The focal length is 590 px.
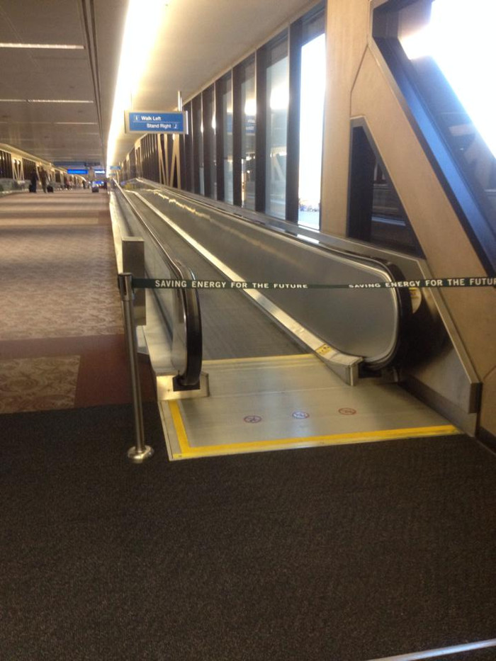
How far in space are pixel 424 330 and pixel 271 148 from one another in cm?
905

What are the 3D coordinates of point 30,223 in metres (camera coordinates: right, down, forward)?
(-7.02, -3.46, 19.00)

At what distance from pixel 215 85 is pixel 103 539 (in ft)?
52.6

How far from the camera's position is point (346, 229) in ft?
22.4

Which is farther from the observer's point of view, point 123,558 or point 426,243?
point 426,243

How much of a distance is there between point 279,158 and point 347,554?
9983mm

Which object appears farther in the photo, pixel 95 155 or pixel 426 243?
pixel 95 155

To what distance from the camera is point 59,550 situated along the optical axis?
2.63 meters

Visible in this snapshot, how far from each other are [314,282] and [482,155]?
81.8 inches

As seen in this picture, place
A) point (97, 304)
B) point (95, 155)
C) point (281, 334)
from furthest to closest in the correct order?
point (95, 155) → point (97, 304) → point (281, 334)

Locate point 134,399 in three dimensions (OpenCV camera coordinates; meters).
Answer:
(-0.67, 0.40, 3.44)

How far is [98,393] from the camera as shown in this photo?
452cm

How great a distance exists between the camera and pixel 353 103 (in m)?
6.25

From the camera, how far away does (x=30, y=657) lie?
2061mm

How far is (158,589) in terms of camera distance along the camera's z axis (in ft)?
7.88

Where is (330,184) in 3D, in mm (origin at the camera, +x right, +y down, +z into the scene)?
(1019, -1802, 7258)

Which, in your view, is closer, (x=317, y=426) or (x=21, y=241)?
(x=317, y=426)

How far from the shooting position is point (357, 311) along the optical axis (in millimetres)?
4934

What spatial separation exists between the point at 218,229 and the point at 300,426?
7188mm

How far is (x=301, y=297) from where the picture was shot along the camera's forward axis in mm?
6328

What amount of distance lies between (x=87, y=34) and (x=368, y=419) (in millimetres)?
9376

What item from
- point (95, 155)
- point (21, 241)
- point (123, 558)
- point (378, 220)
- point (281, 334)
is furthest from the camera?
point (95, 155)

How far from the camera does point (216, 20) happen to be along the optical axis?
9.73 meters
